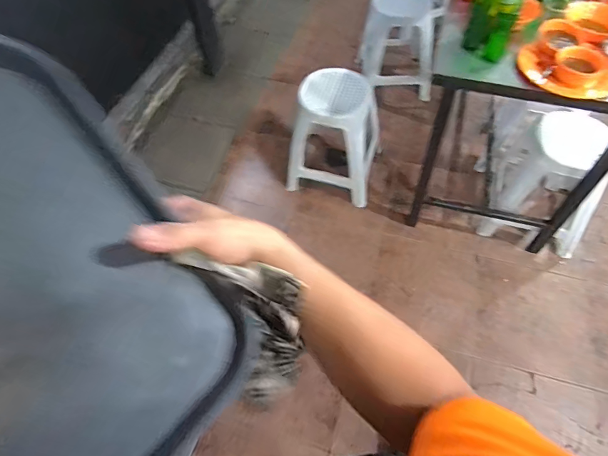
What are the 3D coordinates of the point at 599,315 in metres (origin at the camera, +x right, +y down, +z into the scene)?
(1.097, 0.323, 1.429)

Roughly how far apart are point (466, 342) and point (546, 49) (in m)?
0.997

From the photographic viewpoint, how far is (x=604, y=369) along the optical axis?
4.300ft

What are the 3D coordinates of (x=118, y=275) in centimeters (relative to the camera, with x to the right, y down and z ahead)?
(-14.7, 3.6, 34.2)

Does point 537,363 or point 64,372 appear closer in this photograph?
point 64,372

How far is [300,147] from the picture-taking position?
5.329ft

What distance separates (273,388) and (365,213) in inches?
56.81

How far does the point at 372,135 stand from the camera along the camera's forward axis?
1762 mm

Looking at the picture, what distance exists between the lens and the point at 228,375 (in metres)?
0.365

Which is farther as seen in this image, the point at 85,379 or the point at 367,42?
the point at 367,42

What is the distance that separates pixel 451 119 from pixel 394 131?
34.2 cm

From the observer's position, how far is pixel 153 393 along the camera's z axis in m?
0.340

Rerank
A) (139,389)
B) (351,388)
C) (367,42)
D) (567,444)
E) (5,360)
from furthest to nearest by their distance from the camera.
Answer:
(367,42)
(567,444)
(351,388)
(139,389)
(5,360)

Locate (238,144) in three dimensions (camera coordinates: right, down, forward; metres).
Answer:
(-0.345, -0.456, 2.185)

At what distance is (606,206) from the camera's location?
1662 mm

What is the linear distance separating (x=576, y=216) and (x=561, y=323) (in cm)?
40.0

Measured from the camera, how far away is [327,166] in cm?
196.3

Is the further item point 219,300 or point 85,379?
point 219,300

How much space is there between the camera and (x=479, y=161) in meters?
1.813

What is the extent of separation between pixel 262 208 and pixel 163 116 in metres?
0.878

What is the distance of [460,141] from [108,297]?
193.6cm

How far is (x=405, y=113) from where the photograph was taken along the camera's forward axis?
7.227ft

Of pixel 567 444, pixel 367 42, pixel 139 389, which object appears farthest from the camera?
pixel 367 42
